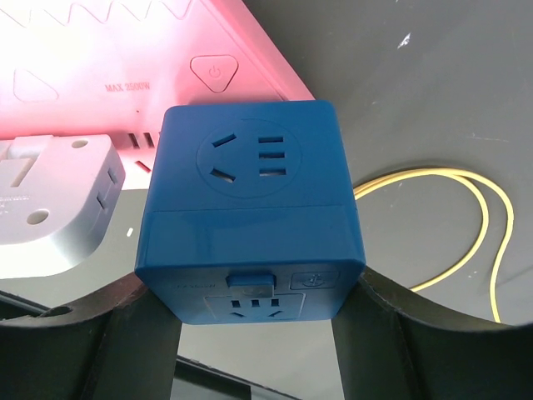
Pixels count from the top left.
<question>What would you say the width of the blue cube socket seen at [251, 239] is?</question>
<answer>57 millimeters</answer>
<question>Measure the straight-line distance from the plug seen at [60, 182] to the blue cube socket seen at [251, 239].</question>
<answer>69 millimeters</answer>
